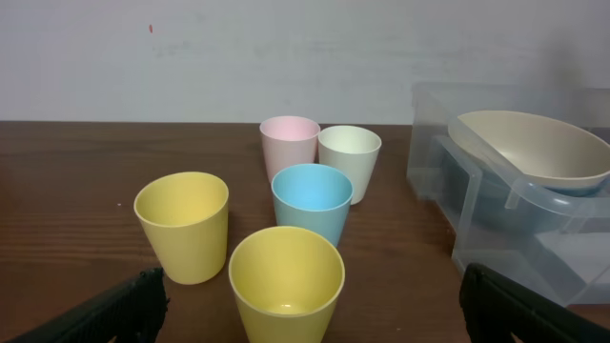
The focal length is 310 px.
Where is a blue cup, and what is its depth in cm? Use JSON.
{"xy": [312, 189], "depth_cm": 32.2}
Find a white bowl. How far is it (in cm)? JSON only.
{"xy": [558, 152], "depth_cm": 40.0}
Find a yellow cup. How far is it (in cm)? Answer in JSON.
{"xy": [181, 204], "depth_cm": 29.3}
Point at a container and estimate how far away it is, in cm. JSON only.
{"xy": [532, 232], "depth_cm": 24.1}
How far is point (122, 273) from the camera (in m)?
0.295
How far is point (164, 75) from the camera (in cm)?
54.0
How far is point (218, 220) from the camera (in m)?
0.259
